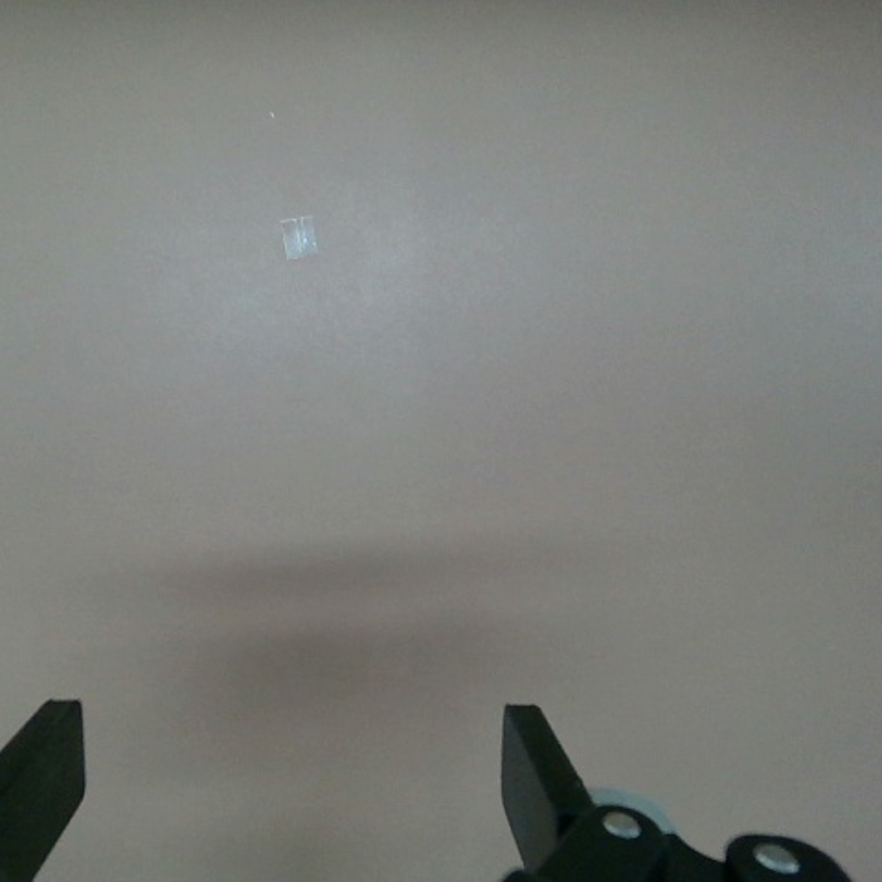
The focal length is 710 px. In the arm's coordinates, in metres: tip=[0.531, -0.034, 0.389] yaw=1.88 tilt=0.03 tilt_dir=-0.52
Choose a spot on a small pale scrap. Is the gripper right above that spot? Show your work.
Small pale scrap: at (300, 239)
Where the gripper would land: (338, 475)
Offset right in the image: about -0.025 m
Offset up in the image: about 0.178 m
Image right, in the arm's axes = (cos(yaw), sin(yaw)) = (cos(1.88), sin(1.88)) = (-0.304, 0.953)
Image up, in the arm's axes = (-sin(yaw), cos(yaw)) = (-0.953, -0.304)
Move = offset right * image right + offset up * image up = -0.025 * (-0.304, 0.953) + 0.178 * (-0.953, -0.304) = (-0.162, -0.078) m
New position = tip + move = (0.531, -0.034) + (-0.162, -0.078) = (0.369, -0.112) m
Length of the move = sqrt((-0.162)^2 + (-0.078)^2) = 0.180 m
Lined up (within 0.02 m)? 0.180 >= 0.02, so no
